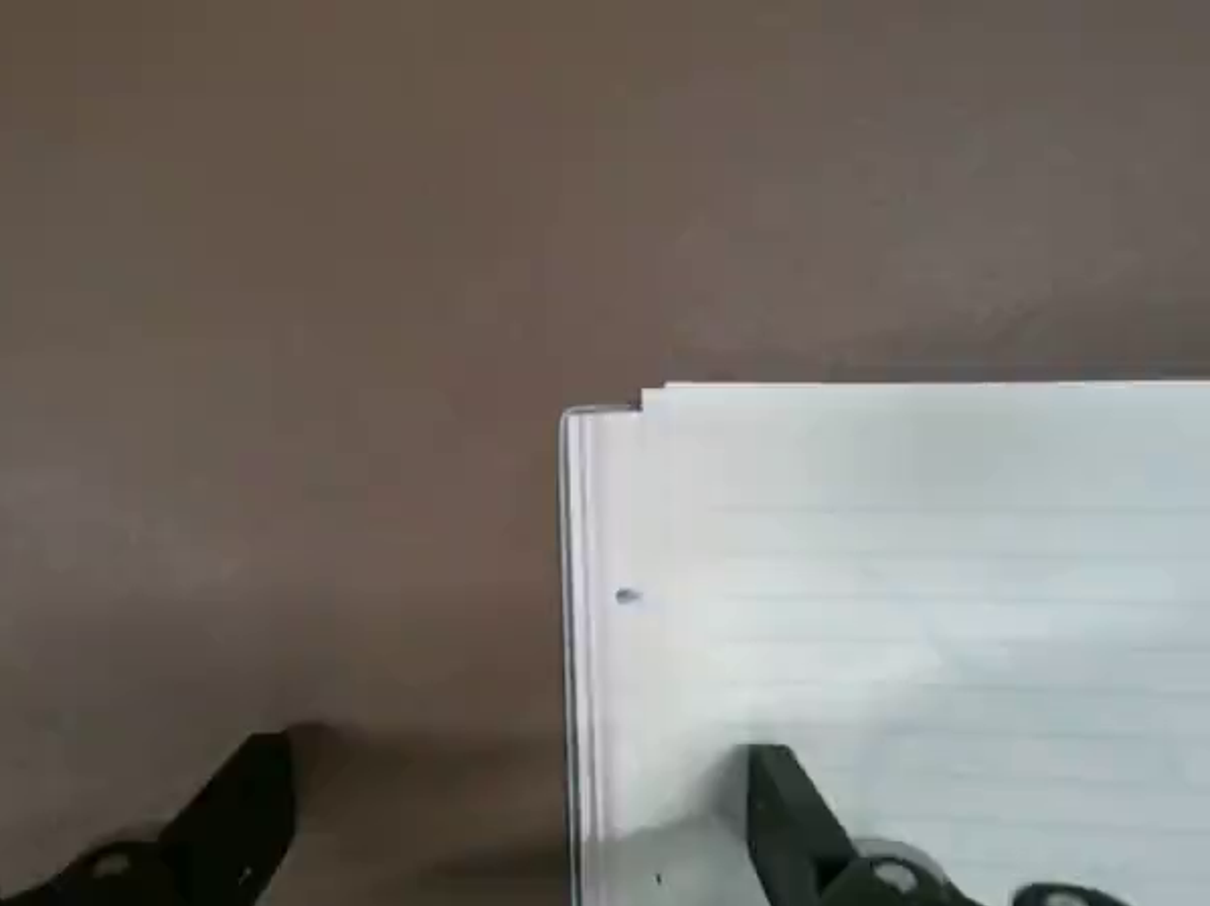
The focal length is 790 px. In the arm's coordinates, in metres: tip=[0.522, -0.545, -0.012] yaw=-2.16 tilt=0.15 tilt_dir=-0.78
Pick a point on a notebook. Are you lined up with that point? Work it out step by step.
Notebook: pixel (937, 587)
Where the gripper would land: (524, 750)
Error right in the image: about 0.075 m
Error up in the image: about 0.033 m
Image right, in the arm's axes = (cos(yaw), sin(yaw)) = (cos(-2.16), sin(-2.16)) = (-0.556, -0.831)
Image up, in the arm's axes = (-sin(yaw), cos(yaw)) = (0.831, -0.556)
Move = error right * image right + error up * image up = 0.075 * (-0.556, -0.831) + 0.033 * (0.831, -0.556) = (-0.014, -0.081) m
Target = tip + move = (0.522, -0.545) + (-0.014, -0.081) = (0.508, -0.626) m
Length of the move = sqrt((-0.014)^2 + (-0.081)^2) = 0.082 m
Lined up (within 0.02 m)? 0.082 >= 0.02, so no
